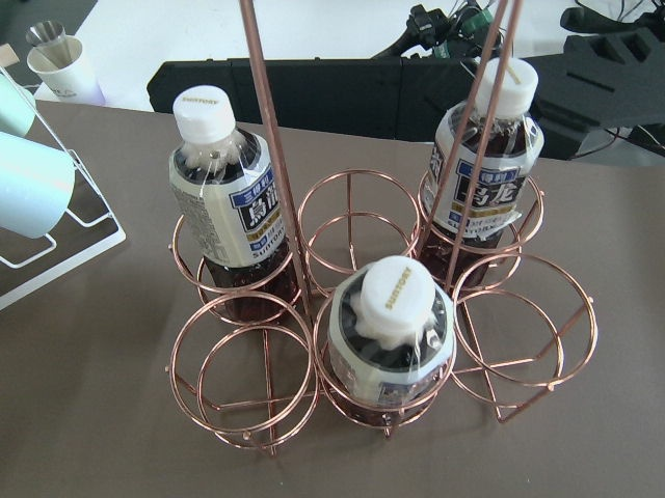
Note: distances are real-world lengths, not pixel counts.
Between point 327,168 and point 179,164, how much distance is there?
0.243 m

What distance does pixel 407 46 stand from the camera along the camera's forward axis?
25.80 inches

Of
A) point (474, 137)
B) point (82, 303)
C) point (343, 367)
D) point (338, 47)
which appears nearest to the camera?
point (343, 367)

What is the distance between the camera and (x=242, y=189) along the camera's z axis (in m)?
0.282

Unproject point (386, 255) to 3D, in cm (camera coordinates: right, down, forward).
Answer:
(5.0, 0.4, 45.3)

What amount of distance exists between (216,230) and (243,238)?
0.70 inches

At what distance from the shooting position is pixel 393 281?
0.204 m

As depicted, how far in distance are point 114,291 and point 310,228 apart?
0.190m

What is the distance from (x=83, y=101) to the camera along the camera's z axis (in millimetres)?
675

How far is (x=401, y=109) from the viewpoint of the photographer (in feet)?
1.867

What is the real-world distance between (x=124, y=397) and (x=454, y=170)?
0.315m

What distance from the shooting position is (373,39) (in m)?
0.770

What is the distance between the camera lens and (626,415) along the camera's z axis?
373mm

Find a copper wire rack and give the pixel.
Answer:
[244,393]

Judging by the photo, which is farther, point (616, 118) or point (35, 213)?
point (616, 118)

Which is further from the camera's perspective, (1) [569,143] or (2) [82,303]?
(1) [569,143]

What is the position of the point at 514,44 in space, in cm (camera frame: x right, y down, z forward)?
(28.4, -32.5, 75.4)

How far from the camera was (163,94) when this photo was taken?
1.834 ft
